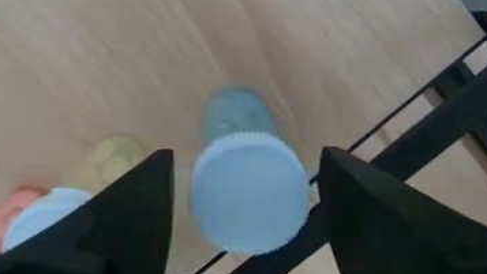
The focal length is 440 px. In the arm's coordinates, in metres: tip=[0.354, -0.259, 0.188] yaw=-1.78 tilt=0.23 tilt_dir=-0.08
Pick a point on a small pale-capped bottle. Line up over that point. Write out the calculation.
Small pale-capped bottle: at (247, 184)
Spot straight below the gripper: (246, 167)
Gap right in the image ≈ 0.000 m
Gap up in the image ≈ 0.002 m
Image right, in the arm's axes = (cos(yaw), sin(yaw)) = (cos(-1.78), sin(-1.78)) = (-0.208, -0.978)
Image up, in the arm's axes = (-sin(yaw), cos(yaw)) = (0.978, -0.208)
Move = gap right · image right + gap up · image up = 0.000 · (-0.208, -0.978) + 0.002 · (0.978, -0.208) = (0.002, 0.000) m
New position = tip + move = (0.354, -0.259) + (0.002, 0.000) = (0.356, -0.259) m
Distance to move = √(0.002² + 0.000²) = 0.002 m
Already lined up (within 0.02 m)? 0.002 < 0.02, so yes
